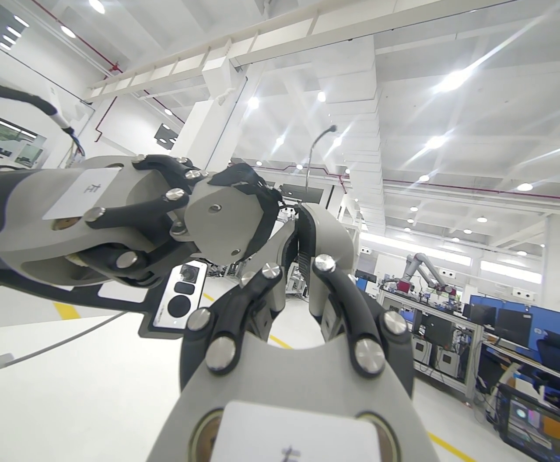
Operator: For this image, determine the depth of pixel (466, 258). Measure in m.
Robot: 5.35 meters
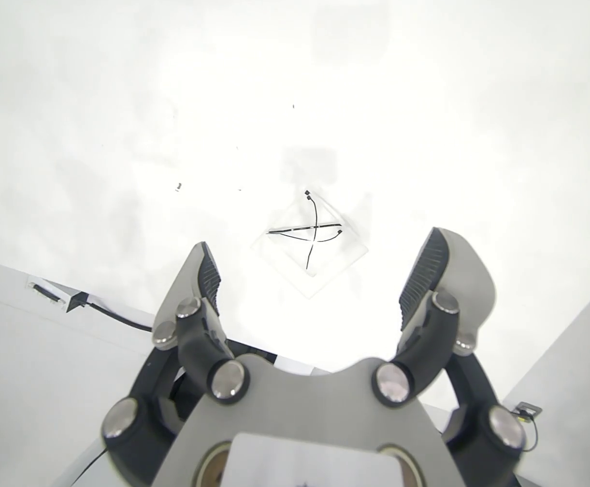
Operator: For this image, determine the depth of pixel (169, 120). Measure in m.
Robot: 0.24 meters
